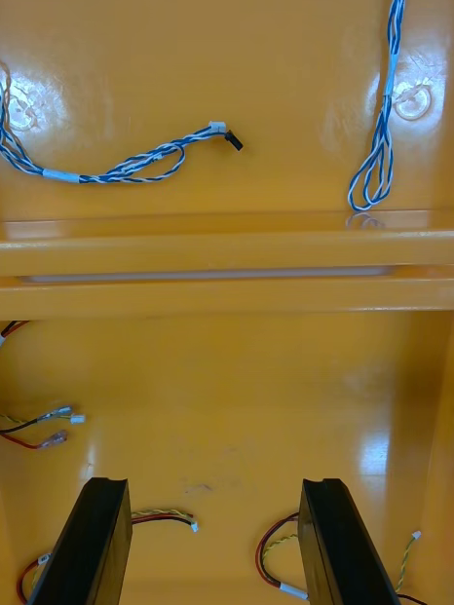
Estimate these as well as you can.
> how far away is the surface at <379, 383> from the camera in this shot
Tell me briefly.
About 247 millimeters from the camera.
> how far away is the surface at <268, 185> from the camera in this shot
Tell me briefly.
About 211 millimeters from the camera.
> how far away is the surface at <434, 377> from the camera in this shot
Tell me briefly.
About 247 millimeters from the camera.
